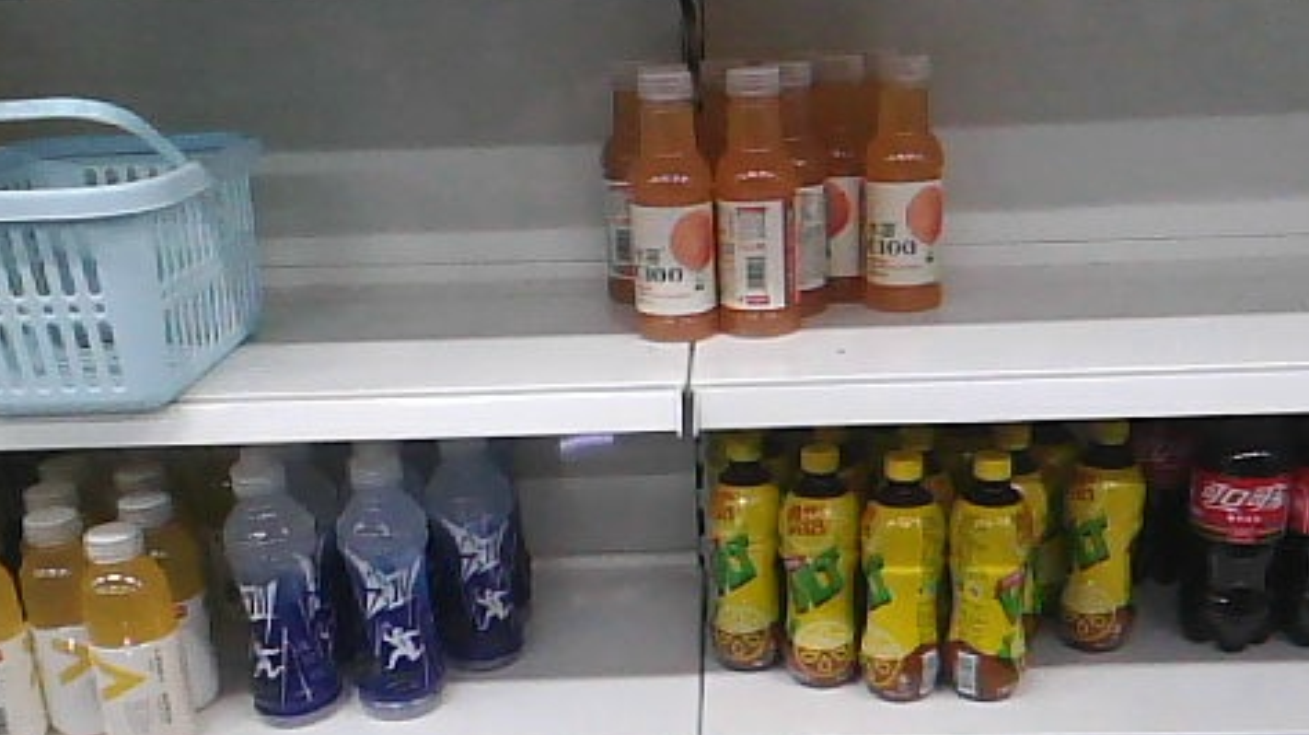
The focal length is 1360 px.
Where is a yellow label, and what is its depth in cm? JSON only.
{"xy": [990, 554], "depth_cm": 106.9}
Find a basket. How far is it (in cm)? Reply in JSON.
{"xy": [81, 266], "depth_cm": 88.4}
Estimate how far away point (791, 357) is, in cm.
101.1
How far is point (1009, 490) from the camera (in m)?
1.066
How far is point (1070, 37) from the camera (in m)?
1.202
